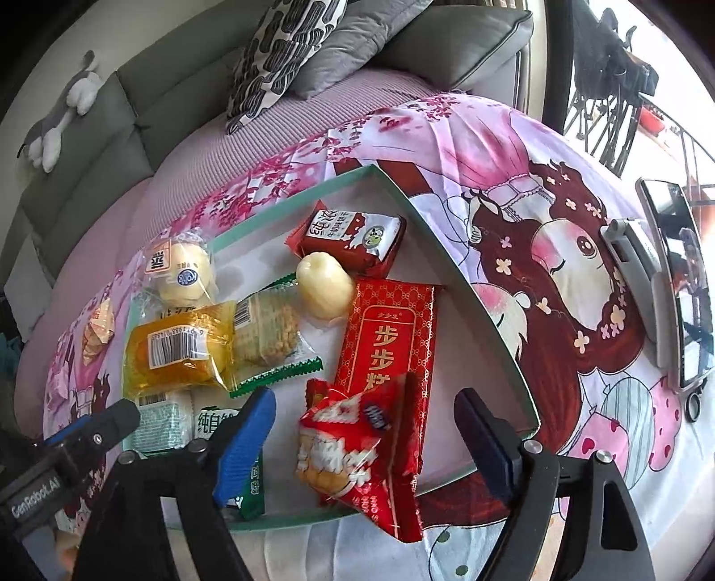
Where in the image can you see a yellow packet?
(178,353)

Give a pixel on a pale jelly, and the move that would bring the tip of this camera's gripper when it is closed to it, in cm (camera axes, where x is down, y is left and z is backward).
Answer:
[324, 286], offset (-5.3, 2.4, -3.4)

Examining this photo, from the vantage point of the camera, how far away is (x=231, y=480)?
64mm

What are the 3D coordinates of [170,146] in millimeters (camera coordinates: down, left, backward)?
(-563, 640, -617)

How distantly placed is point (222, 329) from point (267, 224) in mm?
108

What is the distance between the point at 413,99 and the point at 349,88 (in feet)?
0.395

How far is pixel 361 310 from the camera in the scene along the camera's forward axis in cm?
16.8

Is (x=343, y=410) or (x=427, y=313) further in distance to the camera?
(x=427, y=313)

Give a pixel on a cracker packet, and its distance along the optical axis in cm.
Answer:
[268,335], 16.4 cm

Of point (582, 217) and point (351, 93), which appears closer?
point (582, 217)

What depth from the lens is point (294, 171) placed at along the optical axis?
0.288 metres

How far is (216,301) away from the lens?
8.23 inches

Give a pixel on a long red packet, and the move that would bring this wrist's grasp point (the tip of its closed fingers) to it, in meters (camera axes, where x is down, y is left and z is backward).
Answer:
[389,348], offset (-0.017, -0.014, -0.025)

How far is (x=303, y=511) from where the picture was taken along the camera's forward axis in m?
0.130

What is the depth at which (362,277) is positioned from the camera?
0.587ft

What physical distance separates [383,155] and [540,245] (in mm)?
190

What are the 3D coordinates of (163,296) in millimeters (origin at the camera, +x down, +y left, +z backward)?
(-15, 165, -184)

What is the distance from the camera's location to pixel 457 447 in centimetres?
13.0

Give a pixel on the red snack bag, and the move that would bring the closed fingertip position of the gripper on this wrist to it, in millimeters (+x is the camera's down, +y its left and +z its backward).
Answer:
[357, 447], offset (20, 3, 21)

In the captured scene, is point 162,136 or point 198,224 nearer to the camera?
point 198,224

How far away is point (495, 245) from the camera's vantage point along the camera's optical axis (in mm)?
179

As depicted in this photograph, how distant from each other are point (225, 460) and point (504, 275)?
0.183m

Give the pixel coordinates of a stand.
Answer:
(660, 313)
